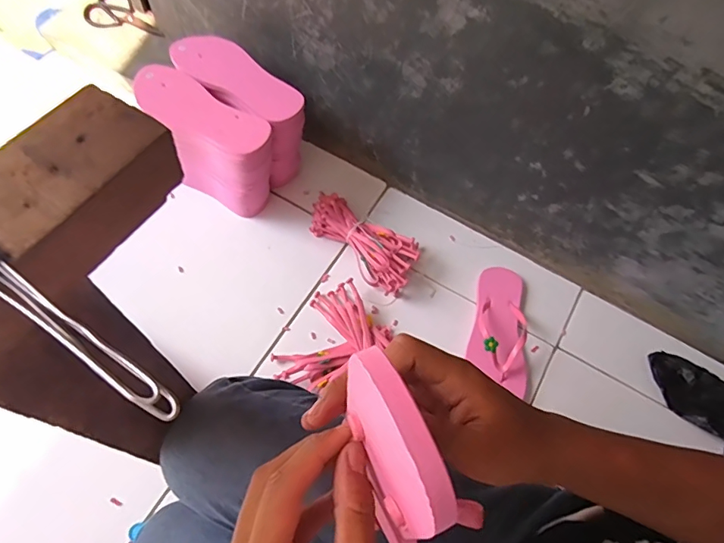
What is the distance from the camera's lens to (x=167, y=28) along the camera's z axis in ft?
2.972

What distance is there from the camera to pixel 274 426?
0.393 meters

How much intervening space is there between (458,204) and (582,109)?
11.54 inches

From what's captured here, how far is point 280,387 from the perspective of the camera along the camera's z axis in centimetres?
43.4

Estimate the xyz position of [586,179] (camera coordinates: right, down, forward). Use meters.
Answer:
(0.312, -0.128, 0.658)

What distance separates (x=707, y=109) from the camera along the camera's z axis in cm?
50.3

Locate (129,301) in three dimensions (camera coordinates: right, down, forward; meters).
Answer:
(-0.376, 0.048, 0.763)

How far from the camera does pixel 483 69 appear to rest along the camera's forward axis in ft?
2.030

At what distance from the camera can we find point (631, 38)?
0.495 metres

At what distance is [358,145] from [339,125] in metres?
0.049

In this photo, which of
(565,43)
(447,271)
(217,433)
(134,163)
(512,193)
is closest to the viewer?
(134,163)

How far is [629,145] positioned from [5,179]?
62.8cm

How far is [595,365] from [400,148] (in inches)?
18.91

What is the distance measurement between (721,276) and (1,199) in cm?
79.0

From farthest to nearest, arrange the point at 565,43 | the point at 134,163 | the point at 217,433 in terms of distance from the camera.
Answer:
the point at 565,43 → the point at 217,433 → the point at 134,163

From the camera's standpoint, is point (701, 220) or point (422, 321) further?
point (422, 321)

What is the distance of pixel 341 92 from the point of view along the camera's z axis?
793mm

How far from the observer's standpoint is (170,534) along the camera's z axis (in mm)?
481

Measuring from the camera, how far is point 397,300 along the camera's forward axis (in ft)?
2.630

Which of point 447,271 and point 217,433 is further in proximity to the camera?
point 447,271

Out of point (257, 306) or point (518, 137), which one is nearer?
point (518, 137)

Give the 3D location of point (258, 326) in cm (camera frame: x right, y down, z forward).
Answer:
(-16.9, 9.0, 77.3)

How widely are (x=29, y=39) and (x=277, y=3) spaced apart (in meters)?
0.908
